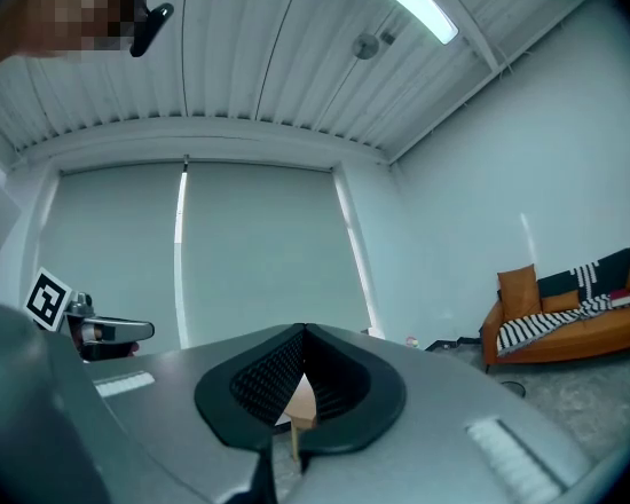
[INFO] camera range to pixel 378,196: 84.8 inches
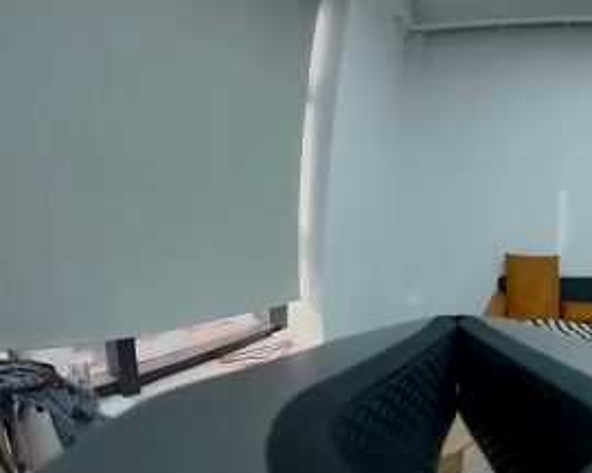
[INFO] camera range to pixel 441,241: 96.8 inches
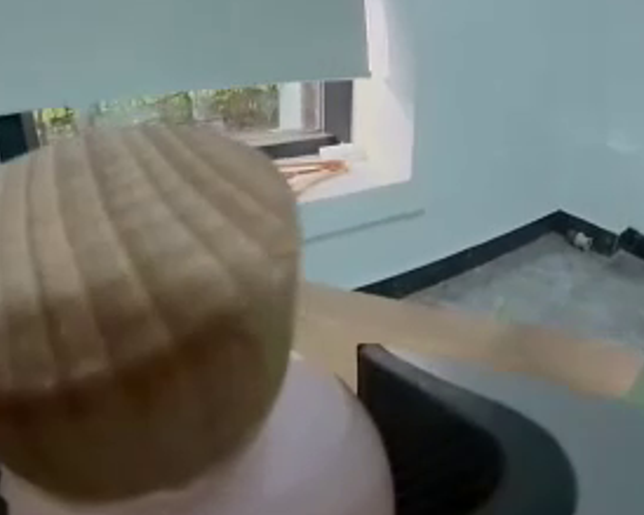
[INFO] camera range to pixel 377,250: 39.5 inches
